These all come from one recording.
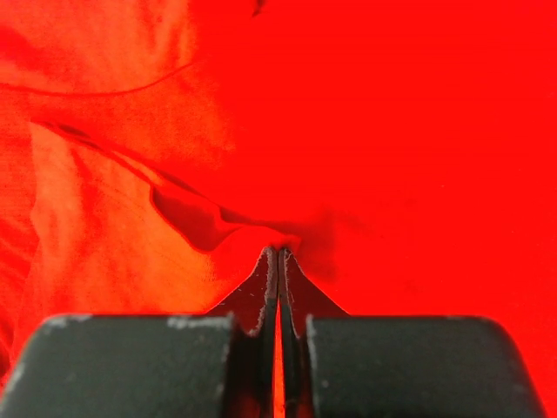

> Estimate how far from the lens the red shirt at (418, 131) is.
12.4 cm.
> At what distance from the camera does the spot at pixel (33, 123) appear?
18.1 cm.
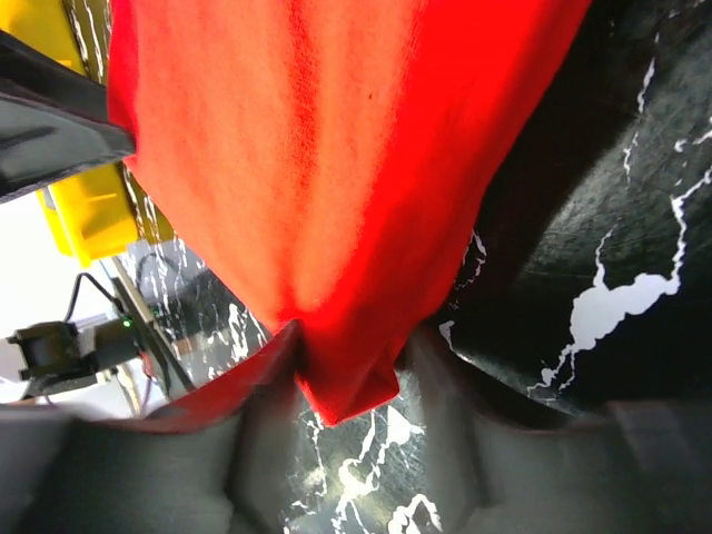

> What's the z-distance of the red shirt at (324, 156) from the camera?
12.1 cm.
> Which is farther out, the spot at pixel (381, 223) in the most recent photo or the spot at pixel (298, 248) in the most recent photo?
The spot at pixel (298, 248) in the most recent photo.
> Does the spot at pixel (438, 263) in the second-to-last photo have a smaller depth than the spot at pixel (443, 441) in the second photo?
No.
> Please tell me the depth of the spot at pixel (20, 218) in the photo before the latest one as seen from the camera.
21.5 cm.
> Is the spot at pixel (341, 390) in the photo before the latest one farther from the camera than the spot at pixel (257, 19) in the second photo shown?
No.
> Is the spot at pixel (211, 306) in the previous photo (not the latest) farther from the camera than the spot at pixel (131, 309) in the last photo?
No.
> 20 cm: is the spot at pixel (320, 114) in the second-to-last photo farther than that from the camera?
No.
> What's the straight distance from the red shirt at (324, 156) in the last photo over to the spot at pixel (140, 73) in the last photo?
13.2 cm.
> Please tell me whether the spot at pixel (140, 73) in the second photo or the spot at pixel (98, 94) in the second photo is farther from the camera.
The spot at pixel (98, 94) in the second photo.
